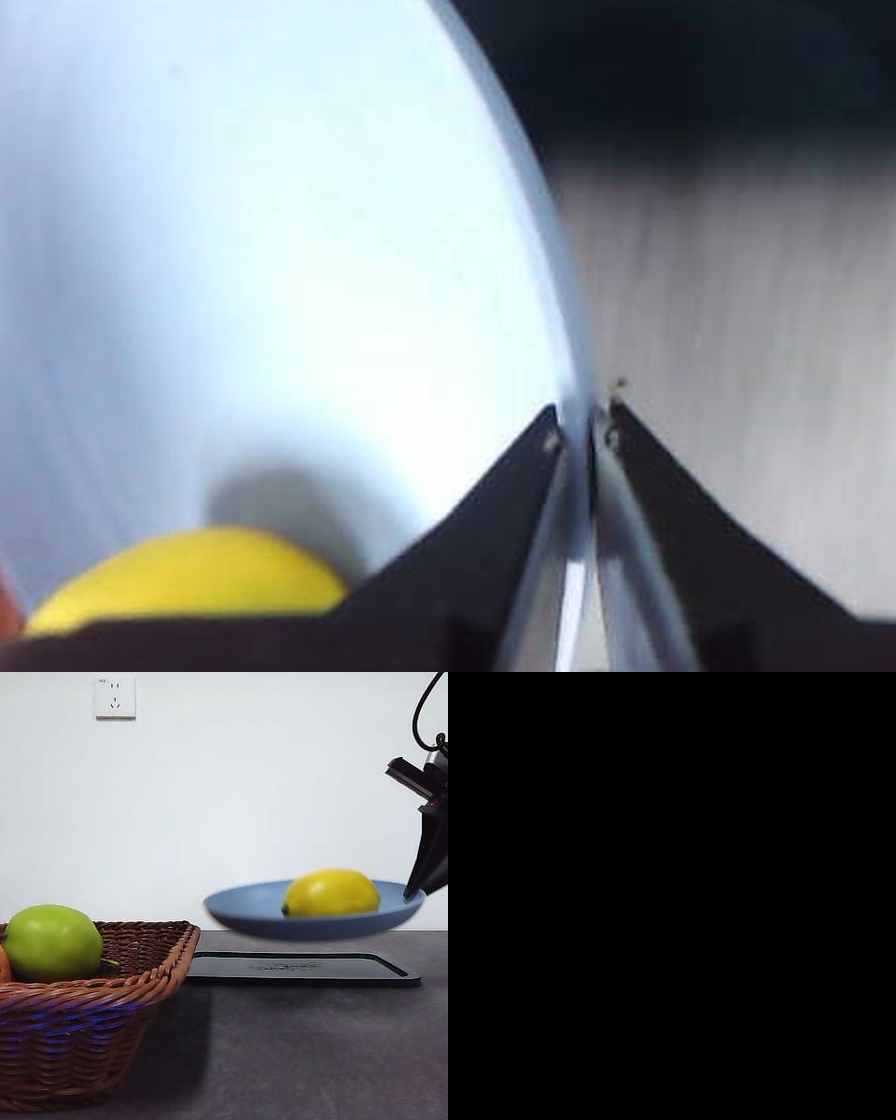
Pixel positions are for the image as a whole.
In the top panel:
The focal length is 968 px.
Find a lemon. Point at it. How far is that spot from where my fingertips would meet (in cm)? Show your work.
Where the fingertips would meet: at (591, 475), depth ≈ 12.3 cm
Lemon: at (182, 580), depth ≈ 18.3 cm
Forward = object depth − fingertip depth = 18.3 − 12.3 = 6.0 cm
Right of the fingertips ≈ -7.6 cm
Down from the fingertips ≈ 3.4 cm
Distance = √(forward² + right² + down²) = √(6.0² + (-7.6)² + 3.4²) = 10.3 cm
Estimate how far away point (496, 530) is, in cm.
9.4
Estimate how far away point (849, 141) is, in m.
0.201
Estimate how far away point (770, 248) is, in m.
0.215
